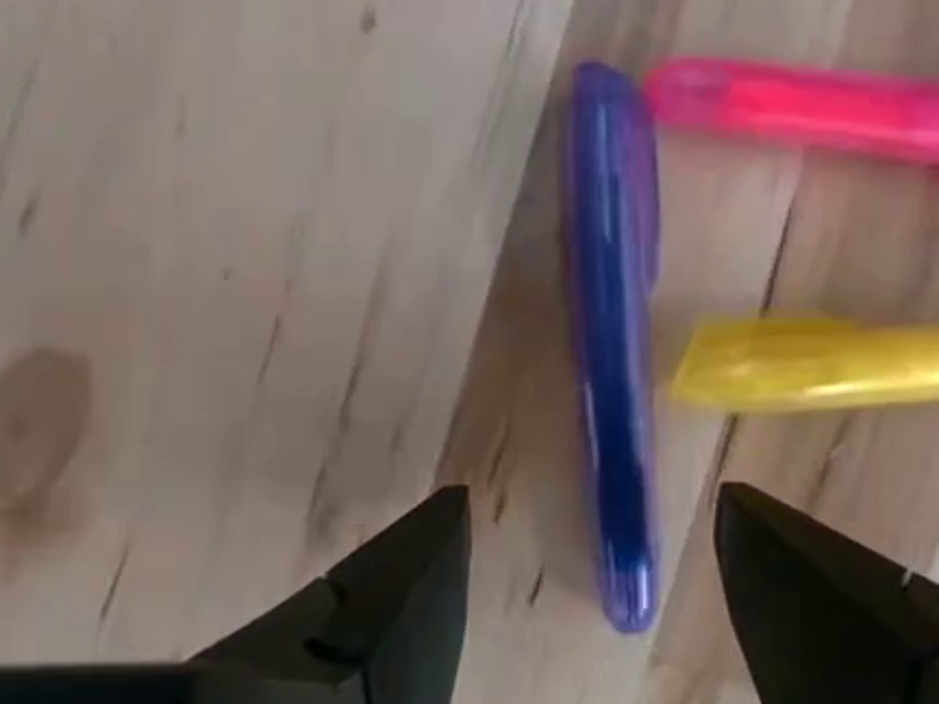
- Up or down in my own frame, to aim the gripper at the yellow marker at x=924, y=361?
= up
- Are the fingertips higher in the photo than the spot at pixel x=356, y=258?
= no
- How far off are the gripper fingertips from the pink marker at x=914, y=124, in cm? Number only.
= 7.9
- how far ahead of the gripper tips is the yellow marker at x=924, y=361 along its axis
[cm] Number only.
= 1.4
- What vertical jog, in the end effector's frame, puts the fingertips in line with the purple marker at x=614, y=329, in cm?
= 2.7 up
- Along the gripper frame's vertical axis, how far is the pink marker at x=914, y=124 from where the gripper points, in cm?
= 5.7 up
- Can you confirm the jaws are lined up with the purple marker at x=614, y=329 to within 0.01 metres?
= no
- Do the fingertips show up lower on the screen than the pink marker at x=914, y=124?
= yes
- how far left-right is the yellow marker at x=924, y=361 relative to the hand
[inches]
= 2.1 to the right
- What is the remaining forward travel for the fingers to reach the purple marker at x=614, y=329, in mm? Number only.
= 10
